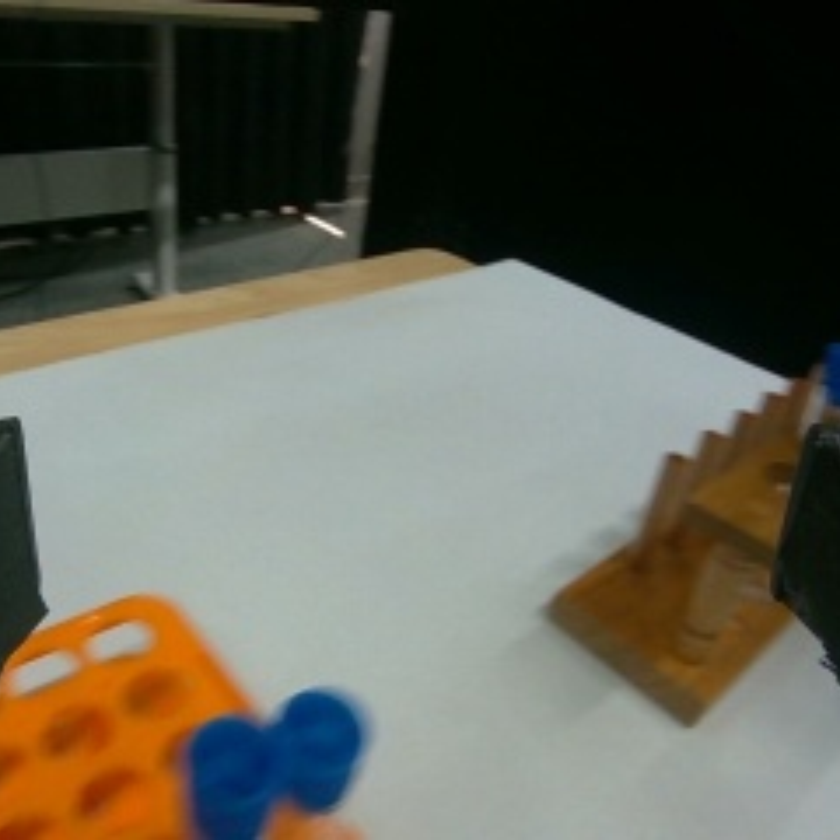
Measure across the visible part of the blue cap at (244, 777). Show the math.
Real span ~ 1.4 cm
Endpoints: (190, 777), (281, 777)
Span in the image = 281 - 190 = 91 px
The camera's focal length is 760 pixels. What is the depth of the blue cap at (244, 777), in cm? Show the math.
Distance from the camera = focal length * real span / span in the image = 760 * 1.4 / 91 = 11.7 cm
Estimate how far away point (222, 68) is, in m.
2.25
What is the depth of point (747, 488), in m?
0.26
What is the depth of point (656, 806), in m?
0.25
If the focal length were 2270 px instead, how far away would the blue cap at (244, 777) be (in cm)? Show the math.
Distance from the camera = focal length * real span / span in the image = 2270 * 1.4 / 91 = 34.9 cm
